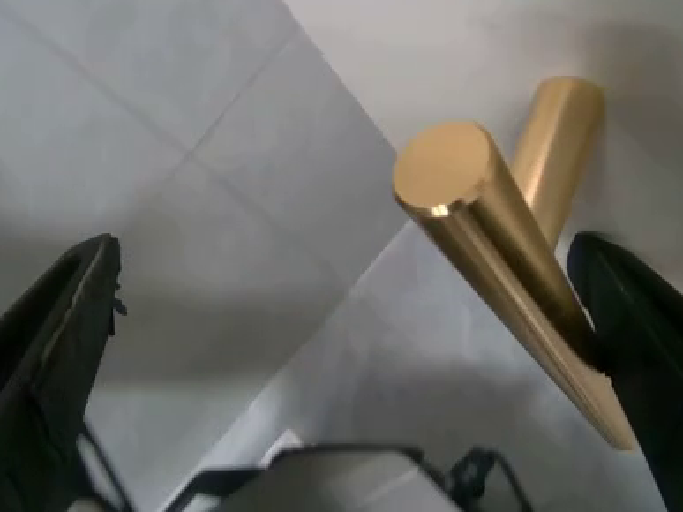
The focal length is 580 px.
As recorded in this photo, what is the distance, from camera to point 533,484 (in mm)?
687

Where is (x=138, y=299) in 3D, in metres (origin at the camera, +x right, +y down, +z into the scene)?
(-0.243, 0.051, 0.678)

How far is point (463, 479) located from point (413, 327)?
228 mm

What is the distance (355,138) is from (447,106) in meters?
0.187

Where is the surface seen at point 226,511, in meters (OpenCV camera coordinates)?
(-0.133, 0.295, 0.658)

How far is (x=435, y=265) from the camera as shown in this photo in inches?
34.51

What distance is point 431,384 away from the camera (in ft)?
2.650

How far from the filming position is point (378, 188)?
0.742 m

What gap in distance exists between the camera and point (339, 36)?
0.543m

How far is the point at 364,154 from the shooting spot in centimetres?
69.5

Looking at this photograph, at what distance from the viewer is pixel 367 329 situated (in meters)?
0.897

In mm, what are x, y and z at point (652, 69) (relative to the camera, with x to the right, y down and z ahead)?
(151, -91, 294)

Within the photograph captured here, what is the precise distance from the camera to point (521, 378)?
745 millimetres

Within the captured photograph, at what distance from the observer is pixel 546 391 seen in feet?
2.374
